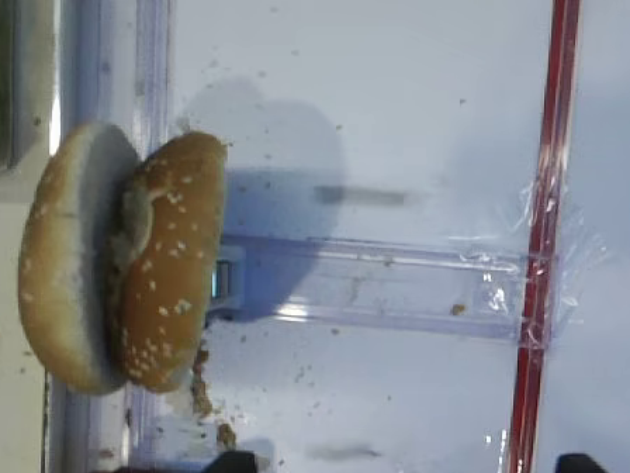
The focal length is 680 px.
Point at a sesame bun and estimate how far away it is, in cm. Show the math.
Pixel: (73, 211)
Edge pixels: (67, 385), (84, 126)
Size in pixels = √((84 - 67)² + (385 - 126)²) = 260 px
True size ≈ 7.8 cm
Distance = focal length × true size / size in pixels = 680 × 7.8 / 260 = 20.4 cm
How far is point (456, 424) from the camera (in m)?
0.291
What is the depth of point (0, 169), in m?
0.291
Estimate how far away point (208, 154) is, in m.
0.217
